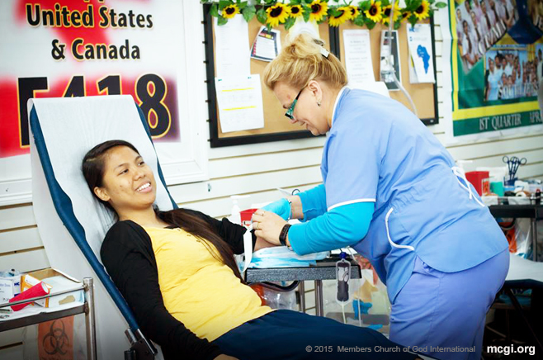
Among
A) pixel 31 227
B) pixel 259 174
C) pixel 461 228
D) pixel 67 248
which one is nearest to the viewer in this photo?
pixel 461 228

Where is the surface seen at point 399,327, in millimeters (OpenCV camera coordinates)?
(376, 431, 1829)

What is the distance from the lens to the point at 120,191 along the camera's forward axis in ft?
7.36

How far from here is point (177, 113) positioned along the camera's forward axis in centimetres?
304

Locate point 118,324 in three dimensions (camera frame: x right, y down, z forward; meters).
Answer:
(-0.52, 0.50, 2.14)

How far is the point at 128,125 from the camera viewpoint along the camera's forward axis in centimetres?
250

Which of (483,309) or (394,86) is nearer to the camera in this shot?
(483,309)

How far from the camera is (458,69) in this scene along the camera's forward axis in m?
4.42

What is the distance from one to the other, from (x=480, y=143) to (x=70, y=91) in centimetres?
311

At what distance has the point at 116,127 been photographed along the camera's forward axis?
2.46 meters

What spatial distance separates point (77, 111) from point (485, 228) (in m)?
1.51

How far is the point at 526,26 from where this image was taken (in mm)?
4977

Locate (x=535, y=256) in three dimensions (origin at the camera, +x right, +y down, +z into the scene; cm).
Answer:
(149, 43, 352)

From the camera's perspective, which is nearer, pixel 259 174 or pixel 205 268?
pixel 205 268

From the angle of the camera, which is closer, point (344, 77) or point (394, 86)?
point (344, 77)

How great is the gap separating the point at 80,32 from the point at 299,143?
139 cm

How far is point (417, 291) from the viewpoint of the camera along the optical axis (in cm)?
179

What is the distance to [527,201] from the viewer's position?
348 cm

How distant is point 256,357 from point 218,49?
71.7 inches

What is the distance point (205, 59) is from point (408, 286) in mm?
1766

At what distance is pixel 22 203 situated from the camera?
259 centimetres

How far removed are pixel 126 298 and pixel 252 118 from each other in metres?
1.60

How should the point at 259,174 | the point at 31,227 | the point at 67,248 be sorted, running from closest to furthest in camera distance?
the point at 67,248 < the point at 31,227 < the point at 259,174
